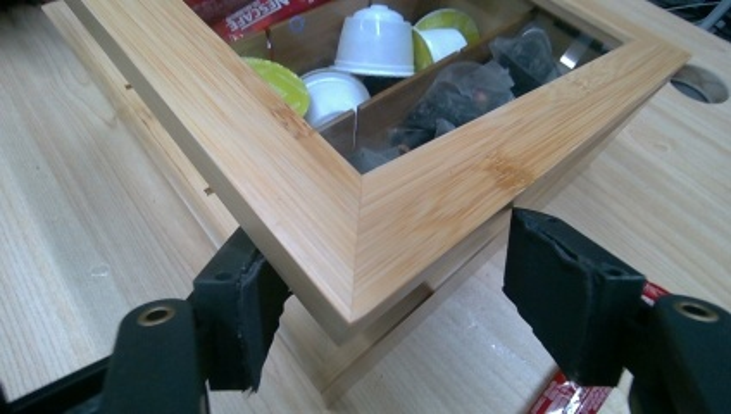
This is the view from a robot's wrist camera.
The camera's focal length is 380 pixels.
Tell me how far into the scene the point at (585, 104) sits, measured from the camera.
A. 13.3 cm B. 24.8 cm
A. 13.3 cm
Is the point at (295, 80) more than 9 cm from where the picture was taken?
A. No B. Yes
B. Yes
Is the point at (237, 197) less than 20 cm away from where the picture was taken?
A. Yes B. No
A. Yes
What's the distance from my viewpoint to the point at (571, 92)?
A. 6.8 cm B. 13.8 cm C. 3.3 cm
B. 13.8 cm
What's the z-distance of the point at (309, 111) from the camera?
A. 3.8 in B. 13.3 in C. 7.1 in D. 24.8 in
C. 7.1 in
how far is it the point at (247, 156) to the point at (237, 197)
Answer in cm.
1.0 cm
